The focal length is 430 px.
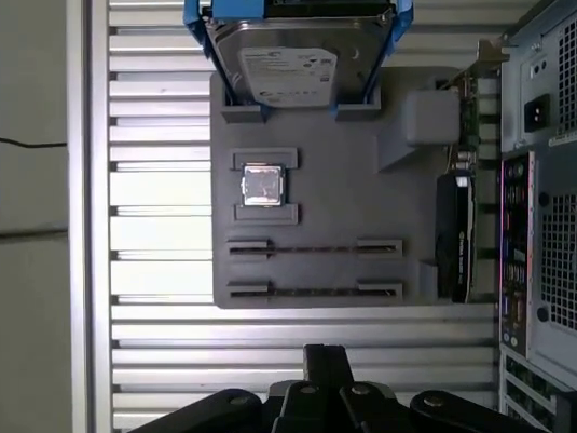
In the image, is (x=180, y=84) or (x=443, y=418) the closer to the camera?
(x=443, y=418)

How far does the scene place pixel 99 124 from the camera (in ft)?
1.244

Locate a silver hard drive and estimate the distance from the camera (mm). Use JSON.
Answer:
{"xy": [291, 66], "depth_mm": 275}

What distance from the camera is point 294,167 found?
36.1cm

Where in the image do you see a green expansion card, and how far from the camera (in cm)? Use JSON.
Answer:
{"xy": [454, 233], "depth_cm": 29.6}

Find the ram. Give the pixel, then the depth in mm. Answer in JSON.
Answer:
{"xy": [314, 251], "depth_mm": 365}

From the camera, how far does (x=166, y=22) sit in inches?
14.91

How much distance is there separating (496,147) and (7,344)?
4.380 ft

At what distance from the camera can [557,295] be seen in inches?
11.05

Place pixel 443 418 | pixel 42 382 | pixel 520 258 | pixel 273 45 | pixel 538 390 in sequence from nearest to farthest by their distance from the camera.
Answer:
pixel 443 418
pixel 273 45
pixel 538 390
pixel 520 258
pixel 42 382

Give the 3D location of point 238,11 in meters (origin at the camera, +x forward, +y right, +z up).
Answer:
(0.217, -0.025, 0.103)

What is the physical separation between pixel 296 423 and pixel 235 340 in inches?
11.60

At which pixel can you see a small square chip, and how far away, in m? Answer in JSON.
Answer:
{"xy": [261, 185], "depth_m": 0.357}

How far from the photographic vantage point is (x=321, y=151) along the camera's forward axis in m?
0.367

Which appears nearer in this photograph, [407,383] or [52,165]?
[407,383]

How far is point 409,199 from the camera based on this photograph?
1.200 feet

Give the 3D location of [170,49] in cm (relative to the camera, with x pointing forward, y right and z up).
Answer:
(37.8, -10.3, 14.7)

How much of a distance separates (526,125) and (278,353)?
282 millimetres

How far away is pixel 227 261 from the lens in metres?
0.367

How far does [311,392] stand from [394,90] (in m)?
0.313

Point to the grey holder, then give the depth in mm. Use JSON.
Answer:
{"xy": [323, 178], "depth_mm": 368}

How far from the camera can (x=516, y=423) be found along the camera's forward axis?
0.093 meters
